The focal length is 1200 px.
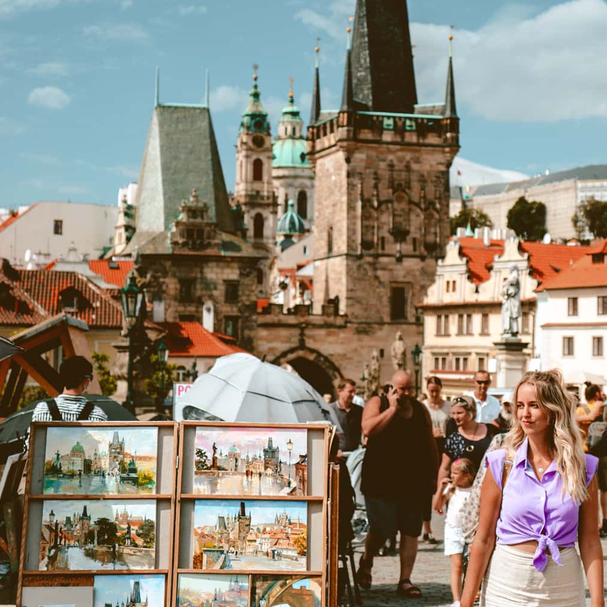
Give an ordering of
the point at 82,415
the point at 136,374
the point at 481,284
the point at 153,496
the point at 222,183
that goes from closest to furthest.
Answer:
the point at 153,496 → the point at 82,415 → the point at 136,374 → the point at 481,284 → the point at 222,183

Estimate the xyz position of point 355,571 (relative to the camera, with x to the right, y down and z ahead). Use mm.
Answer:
(399, 2050, 9054)

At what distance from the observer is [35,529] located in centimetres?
383

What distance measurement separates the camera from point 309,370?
2765 inches

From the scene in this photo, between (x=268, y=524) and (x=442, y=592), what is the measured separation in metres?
6.35

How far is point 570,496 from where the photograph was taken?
4.24 metres

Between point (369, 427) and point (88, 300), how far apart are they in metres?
43.3

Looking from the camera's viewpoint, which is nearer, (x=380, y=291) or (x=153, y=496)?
(x=153, y=496)

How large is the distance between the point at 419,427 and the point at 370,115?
209ft

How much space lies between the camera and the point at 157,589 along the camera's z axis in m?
3.78

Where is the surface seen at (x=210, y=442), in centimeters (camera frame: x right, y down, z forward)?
(-30, 46, 391)

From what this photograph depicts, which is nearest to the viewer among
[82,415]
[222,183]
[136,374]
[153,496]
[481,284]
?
[153,496]

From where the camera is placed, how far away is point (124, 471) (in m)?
3.90

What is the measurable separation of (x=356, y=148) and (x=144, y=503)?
68233 mm

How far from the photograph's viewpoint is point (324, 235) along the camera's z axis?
241ft

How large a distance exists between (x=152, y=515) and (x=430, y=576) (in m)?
7.30

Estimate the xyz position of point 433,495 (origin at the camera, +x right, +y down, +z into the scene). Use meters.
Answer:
(1.06, 1.56, 9.68)

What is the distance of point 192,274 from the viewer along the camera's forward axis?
223ft

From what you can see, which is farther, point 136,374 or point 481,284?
point 481,284

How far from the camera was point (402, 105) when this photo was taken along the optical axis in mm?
73185

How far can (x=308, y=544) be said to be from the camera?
12.6 feet

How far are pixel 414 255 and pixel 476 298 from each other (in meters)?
8.81

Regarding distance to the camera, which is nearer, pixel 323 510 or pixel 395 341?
pixel 323 510
